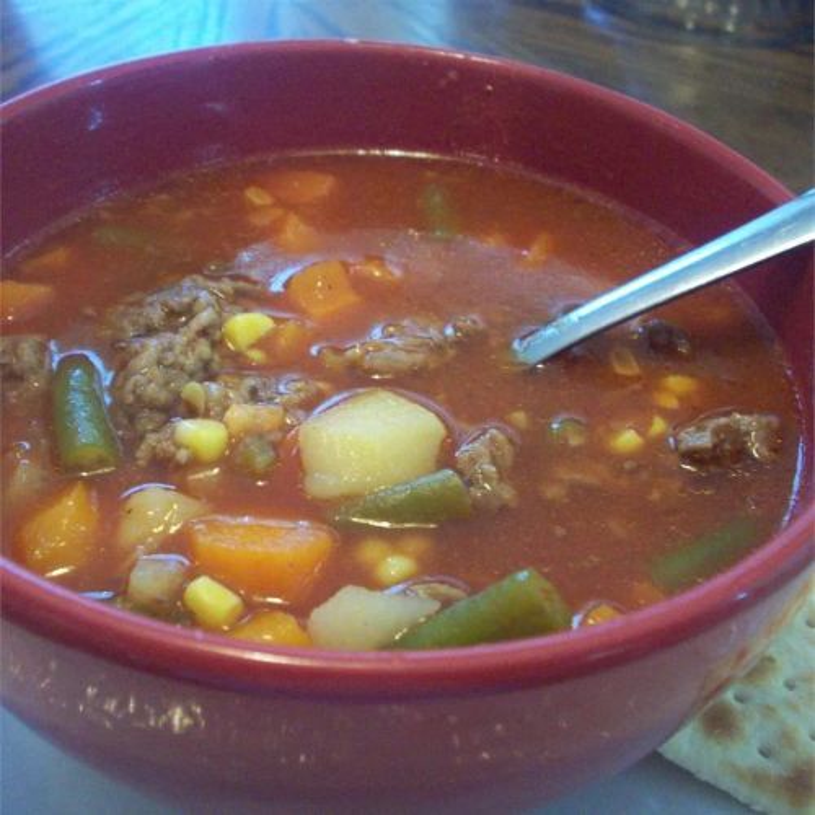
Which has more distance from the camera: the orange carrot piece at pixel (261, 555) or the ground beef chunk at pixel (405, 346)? the ground beef chunk
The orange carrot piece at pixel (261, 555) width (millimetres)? About 13mm across.
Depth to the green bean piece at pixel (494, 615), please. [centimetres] Its depth is about 27.6cm.
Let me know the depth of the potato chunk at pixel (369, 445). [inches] It's 12.7in away.
